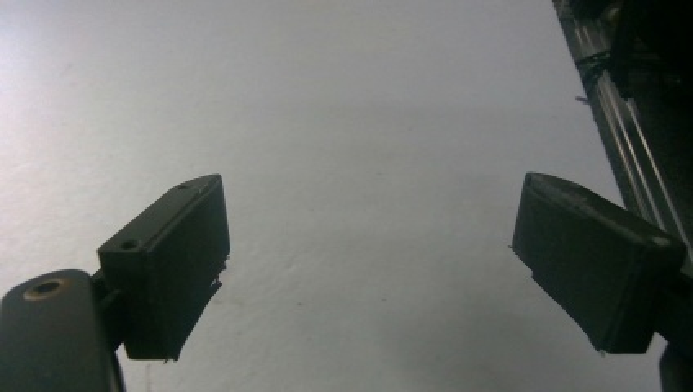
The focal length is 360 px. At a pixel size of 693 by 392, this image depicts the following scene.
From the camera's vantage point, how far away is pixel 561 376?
0.13m

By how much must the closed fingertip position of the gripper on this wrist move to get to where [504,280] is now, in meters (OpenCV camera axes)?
(0.057, 0.029, 0.035)

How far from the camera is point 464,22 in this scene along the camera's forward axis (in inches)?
8.65

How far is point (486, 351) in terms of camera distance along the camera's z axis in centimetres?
13.4

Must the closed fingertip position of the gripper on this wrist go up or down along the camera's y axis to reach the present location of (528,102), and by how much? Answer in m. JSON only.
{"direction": "up", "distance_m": 0.057}

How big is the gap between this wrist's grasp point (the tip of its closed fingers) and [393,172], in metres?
0.06

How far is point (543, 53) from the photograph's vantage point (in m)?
0.20

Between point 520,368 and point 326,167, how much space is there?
0.380 feet

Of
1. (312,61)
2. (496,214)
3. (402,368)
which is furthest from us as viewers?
(312,61)

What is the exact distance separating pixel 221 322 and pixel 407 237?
0.276 ft

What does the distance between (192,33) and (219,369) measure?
0.19m

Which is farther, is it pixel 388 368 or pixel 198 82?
pixel 198 82

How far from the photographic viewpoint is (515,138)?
0.18m

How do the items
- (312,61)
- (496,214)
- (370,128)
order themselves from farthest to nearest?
(312,61) → (370,128) → (496,214)

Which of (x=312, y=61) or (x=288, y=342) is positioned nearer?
(x=288, y=342)

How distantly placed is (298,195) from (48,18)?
213mm

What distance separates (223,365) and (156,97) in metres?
0.14

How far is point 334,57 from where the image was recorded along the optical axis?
20.7 centimetres

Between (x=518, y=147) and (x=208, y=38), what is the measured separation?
189 mm

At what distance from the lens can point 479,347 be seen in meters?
0.14

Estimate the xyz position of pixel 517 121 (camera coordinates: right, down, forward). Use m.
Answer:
(0.089, -0.038, 0.183)

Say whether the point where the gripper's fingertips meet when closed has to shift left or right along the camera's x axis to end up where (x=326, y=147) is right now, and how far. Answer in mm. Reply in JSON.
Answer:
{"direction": "left", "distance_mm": 19}

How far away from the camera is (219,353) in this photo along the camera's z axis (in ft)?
0.44

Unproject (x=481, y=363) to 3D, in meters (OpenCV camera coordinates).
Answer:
(0.051, 0.063, 0.132)

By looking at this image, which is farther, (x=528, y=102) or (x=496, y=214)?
(x=528, y=102)

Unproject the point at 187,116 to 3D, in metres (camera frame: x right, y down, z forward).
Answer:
(-0.084, -0.042, 0.187)

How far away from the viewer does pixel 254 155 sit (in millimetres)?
176
